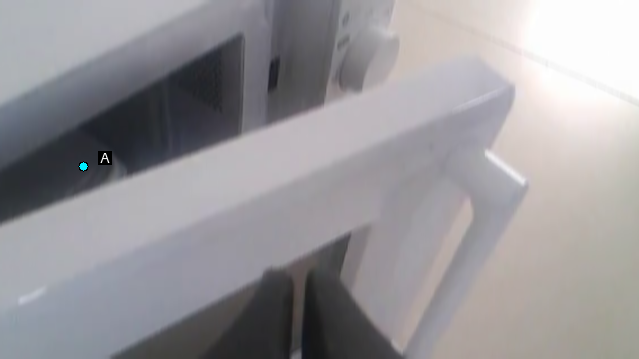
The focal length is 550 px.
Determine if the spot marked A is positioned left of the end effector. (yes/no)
Yes

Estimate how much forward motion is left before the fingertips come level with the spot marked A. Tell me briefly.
Around 226 millimetres to go.

